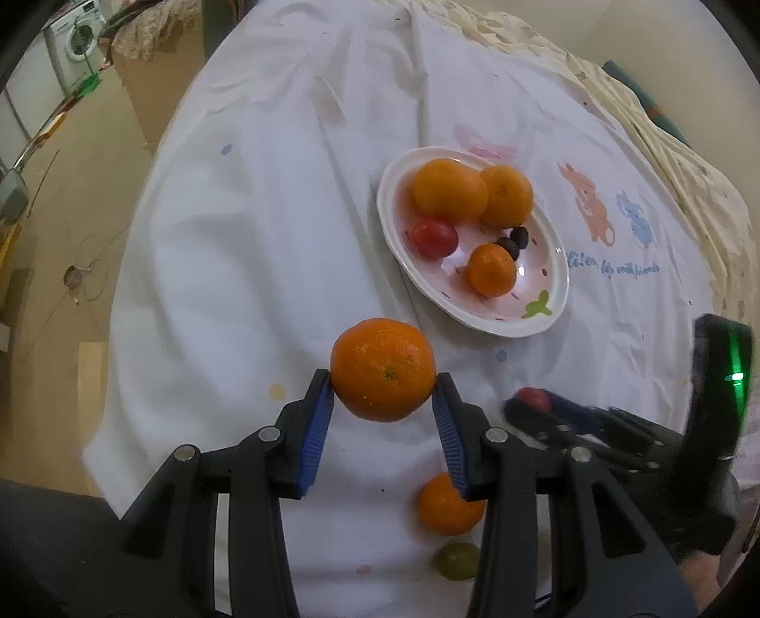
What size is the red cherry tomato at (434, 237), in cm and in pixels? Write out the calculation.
Real size ≈ 3.3 cm
Opposite edges: (425, 219), (444, 257)
Size in the image = √((444 − 425)² + (257 − 219)²) = 42 px
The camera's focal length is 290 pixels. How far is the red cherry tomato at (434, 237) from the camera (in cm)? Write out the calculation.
Depth = focal length × real size ÷ size in the image = 290 × 3.3 ÷ 42 = 22.8 cm
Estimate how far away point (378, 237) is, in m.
0.212
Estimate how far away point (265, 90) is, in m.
0.214
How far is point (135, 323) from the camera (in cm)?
14.6
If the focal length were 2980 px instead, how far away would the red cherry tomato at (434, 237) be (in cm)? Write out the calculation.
Depth = focal length × real size ÷ size in the image = 2980 × 3.3 ÷ 42 = 234.1 cm
